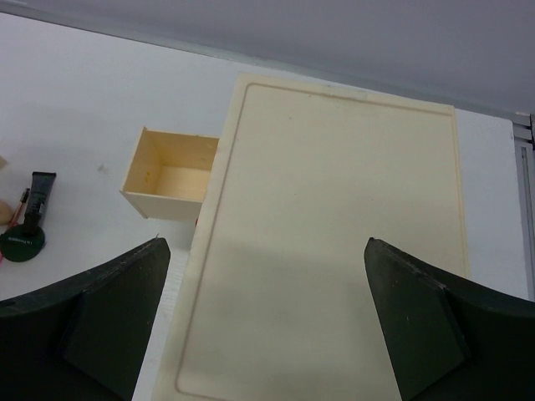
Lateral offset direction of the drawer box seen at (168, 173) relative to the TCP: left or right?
left
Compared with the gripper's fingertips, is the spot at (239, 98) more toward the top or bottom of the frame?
top
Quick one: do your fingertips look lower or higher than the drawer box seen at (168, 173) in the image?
lower
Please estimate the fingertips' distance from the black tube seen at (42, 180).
44.3 cm
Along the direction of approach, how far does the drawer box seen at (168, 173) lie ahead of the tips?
19.1 cm
